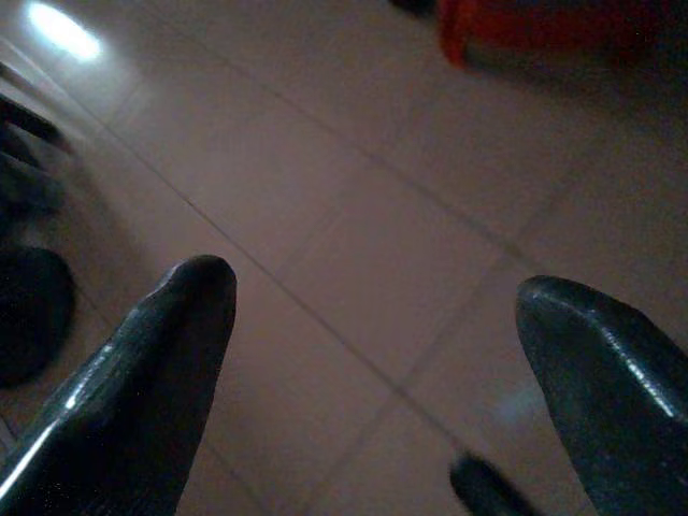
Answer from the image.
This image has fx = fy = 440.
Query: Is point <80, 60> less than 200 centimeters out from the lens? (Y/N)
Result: Y
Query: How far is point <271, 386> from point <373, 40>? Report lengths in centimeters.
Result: Straight line: 70.7 centimeters.
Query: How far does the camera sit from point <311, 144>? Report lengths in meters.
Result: 0.874 meters.
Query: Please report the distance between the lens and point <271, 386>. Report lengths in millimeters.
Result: Estimated at 784 millimeters.
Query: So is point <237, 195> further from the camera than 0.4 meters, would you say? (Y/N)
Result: Y
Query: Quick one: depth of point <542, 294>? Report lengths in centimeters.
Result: Estimated at 8.9 centimeters.
